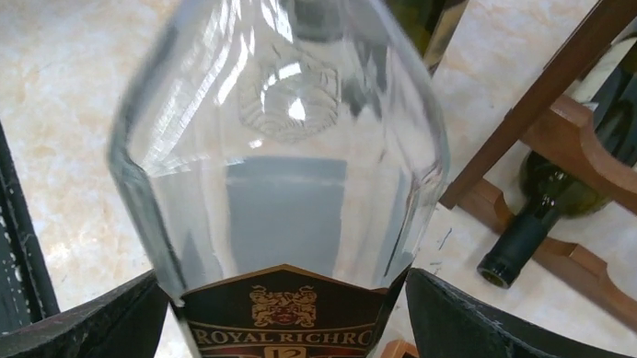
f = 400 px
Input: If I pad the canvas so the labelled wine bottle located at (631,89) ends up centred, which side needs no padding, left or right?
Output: Left.
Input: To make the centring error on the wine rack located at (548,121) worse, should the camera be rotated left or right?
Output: Left.
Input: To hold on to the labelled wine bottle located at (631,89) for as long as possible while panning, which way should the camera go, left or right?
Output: Right.
